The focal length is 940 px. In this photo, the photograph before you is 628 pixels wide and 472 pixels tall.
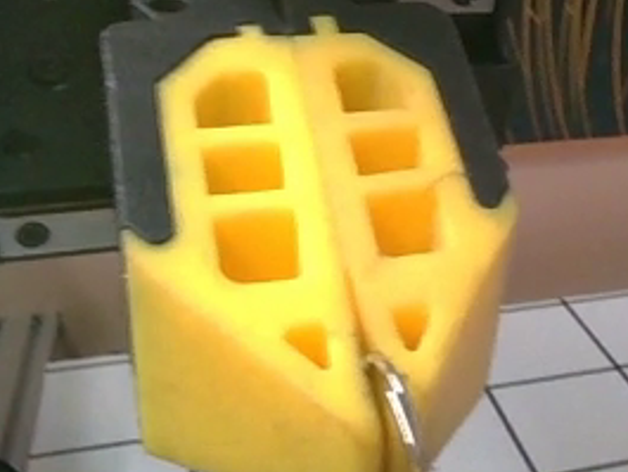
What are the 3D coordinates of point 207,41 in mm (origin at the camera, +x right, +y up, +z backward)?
(-15, 28, -136)

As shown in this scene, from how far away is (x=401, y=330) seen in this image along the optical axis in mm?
113

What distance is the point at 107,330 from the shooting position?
31.02 inches

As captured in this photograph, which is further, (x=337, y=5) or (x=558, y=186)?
(x=558, y=186)

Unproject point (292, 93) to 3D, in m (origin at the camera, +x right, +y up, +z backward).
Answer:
(-0.003, 0.020, -0.129)

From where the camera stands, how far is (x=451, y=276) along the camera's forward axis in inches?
4.53

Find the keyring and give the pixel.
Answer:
(396,411)

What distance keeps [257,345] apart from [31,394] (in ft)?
1.979

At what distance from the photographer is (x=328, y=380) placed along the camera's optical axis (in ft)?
0.345

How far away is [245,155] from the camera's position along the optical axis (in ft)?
0.405

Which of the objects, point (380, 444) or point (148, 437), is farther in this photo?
point (148, 437)

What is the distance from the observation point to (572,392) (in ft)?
2.082

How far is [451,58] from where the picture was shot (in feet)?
0.456

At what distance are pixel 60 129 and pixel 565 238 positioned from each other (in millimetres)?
704

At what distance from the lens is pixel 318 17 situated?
14.1cm

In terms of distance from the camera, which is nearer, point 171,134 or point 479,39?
point 171,134

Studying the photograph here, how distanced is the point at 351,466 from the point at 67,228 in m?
0.090

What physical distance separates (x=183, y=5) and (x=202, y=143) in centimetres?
3.4
